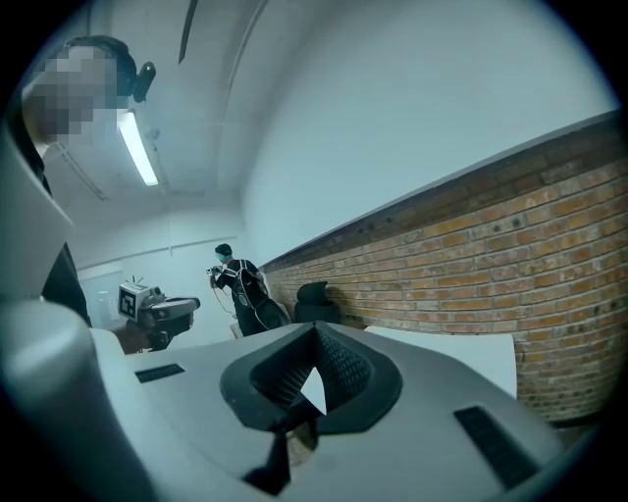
nearer the camera? the surface at x=449, y=217 or the surface at x=240, y=136
Answer: the surface at x=449, y=217
How much distance separates the camera from the surface at x=280, y=135? Report lengths in meters. No need to be exact.
Answer: 1.1 m
How far back from the lens is the surface at x=444, y=298? Report lengths in meters. No need to be exact.
Answer: 0.5 m
Which is closer to the camera if you compare the surface at x=227, y=327 and the surface at x=237, y=230?
Answer: the surface at x=227, y=327
At what distance from the camera does the surface at x=240, y=175 appear? Report lengths in meters. No need to be exact.
Answer: 2.4 m
